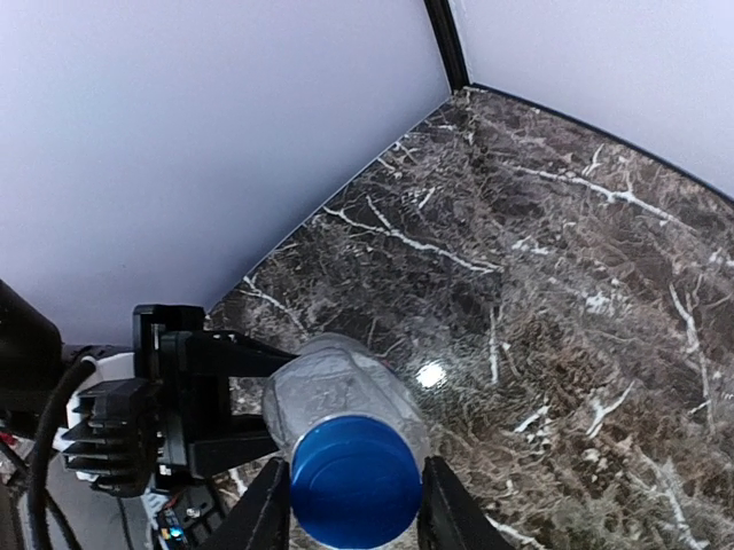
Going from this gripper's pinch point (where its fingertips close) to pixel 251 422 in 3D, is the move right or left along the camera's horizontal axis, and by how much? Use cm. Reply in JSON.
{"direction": "left", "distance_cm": 5.6}

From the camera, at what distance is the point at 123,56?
0.352 meters

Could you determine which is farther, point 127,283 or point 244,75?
point 127,283

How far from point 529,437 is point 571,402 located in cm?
5.3

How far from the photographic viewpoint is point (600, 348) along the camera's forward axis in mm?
340

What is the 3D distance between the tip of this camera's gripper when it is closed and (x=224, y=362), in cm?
10.6

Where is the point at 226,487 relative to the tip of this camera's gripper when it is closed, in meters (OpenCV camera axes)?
(-0.156, 0.202, 0.315)

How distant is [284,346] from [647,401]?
0.417 metres

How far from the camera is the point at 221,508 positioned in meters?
0.394

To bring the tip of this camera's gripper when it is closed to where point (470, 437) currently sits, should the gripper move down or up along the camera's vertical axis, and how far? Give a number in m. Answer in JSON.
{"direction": "down", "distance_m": 0.104}

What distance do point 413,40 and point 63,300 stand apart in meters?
0.684

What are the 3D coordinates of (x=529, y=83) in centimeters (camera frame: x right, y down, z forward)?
(28.6, -31.8, 55.3)

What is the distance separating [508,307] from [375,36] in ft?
1.480

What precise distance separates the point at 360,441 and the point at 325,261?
455 millimetres

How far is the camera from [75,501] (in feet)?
1.538

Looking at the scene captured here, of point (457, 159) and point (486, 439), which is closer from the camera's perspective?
point (486, 439)

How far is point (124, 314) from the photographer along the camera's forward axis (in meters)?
0.525

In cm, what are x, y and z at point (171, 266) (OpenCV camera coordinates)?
(-27.3, -1.4, 53.8)

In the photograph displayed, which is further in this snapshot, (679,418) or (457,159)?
(457,159)

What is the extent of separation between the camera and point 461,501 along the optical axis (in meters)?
0.071

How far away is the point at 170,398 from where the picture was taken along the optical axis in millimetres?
168

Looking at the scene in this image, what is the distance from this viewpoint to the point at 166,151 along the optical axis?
0.451m

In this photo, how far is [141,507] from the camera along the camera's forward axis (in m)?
0.425

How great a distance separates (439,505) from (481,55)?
704mm

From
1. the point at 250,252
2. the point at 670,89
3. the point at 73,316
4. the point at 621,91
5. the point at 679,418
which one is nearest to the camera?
the point at 679,418

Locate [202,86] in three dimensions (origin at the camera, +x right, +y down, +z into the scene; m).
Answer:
(-0.195, -0.240, 0.434)

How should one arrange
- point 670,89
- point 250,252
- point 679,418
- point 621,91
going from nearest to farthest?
point 679,418 → point 670,89 → point 621,91 → point 250,252
